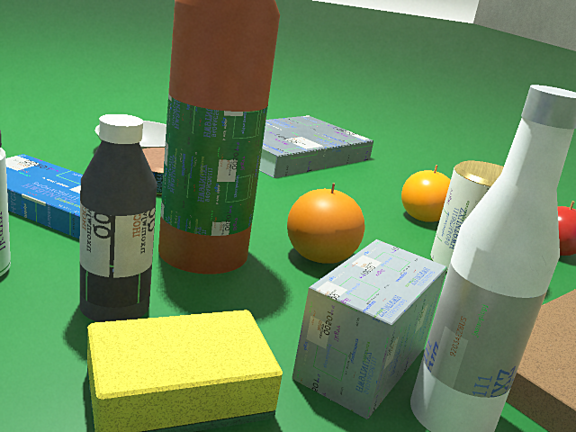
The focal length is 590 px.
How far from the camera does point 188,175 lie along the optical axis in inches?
20.08

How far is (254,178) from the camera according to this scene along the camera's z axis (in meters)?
0.537

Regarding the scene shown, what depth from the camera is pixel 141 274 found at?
45.3cm

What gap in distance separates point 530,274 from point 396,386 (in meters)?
0.147

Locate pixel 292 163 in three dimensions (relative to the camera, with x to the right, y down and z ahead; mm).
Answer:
(7, -74, 825)

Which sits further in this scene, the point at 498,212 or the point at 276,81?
the point at 276,81

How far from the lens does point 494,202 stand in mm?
347

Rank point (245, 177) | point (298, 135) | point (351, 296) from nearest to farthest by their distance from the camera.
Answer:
point (351, 296) → point (245, 177) → point (298, 135)

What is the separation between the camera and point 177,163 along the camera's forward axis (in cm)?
51.2

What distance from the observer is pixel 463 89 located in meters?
1.754

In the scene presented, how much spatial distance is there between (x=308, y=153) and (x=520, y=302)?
0.522 metres

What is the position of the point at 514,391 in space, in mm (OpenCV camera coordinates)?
(166, 129, 433)

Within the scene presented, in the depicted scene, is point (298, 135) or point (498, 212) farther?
point (298, 135)

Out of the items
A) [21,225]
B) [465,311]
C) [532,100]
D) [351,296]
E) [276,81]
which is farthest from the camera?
[276,81]

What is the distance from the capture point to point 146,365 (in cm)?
35.9

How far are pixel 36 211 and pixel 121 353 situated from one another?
278 mm

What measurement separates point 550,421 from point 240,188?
30.3cm

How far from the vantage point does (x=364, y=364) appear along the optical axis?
1.274 ft

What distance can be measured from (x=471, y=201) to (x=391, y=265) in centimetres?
18.1

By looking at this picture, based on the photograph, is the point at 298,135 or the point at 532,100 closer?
the point at 532,100

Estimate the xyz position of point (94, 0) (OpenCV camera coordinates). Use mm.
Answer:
(-811, -906, 2476)

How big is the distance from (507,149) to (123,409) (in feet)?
3.270

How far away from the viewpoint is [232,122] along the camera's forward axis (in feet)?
1.614
